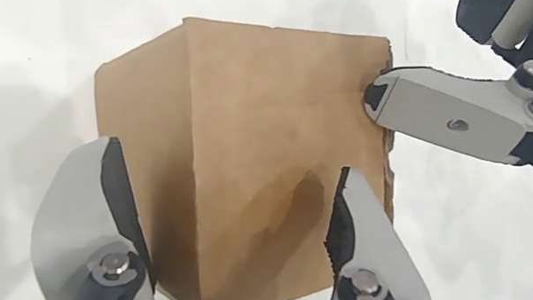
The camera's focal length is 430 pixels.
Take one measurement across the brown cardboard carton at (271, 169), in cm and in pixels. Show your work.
True size ≈ 8.5 cm
Edge pixels: (222, 22), (312, 291)
Apparent size = sqrt((312 - 222)^2 + (291 - 22)^2) = 284 px
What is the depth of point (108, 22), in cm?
16.9
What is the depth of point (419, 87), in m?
0.132
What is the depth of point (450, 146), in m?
0.141
